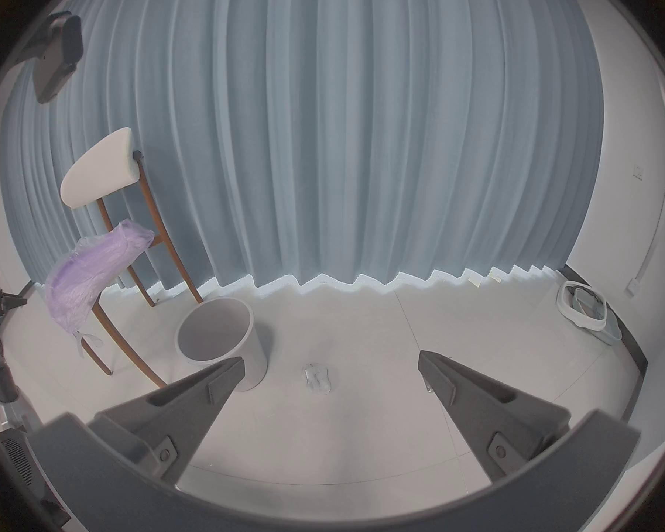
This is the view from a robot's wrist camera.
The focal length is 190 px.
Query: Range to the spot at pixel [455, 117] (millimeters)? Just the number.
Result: 498
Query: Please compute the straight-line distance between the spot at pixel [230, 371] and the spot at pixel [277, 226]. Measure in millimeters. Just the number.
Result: 782
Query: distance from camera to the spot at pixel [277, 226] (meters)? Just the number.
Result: 0.806
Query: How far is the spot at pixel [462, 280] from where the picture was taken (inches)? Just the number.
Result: 35.8
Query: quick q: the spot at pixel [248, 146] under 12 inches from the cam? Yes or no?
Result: no
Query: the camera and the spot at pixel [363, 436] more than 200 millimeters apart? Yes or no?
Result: yes
